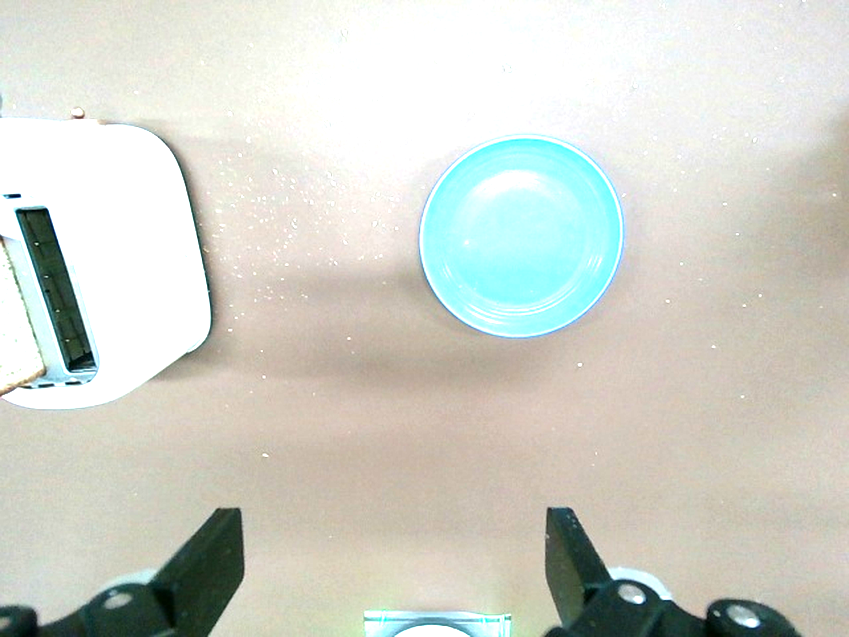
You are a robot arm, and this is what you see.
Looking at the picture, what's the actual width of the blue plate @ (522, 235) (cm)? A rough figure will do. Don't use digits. twenty centimetres
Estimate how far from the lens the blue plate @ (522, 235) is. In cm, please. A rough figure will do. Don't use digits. fifty-two centimetres
